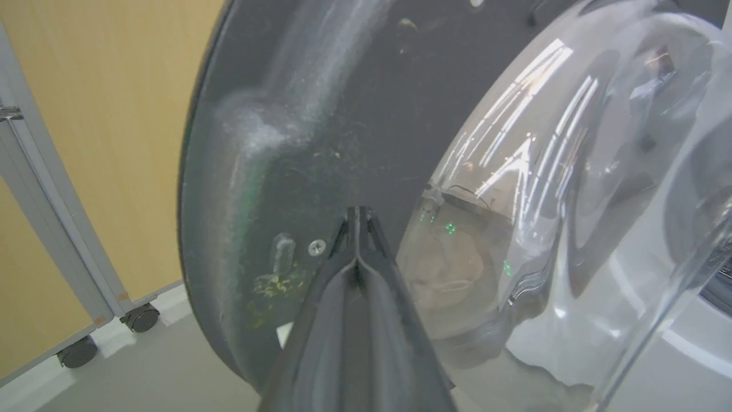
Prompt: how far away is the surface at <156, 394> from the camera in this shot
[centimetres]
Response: 52.5 centimetres

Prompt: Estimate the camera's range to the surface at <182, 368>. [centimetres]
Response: 57.5 centimetres

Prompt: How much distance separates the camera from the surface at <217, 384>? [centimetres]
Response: 54.7 centimetres

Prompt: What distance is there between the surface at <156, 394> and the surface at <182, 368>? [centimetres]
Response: 6.0 centimetres

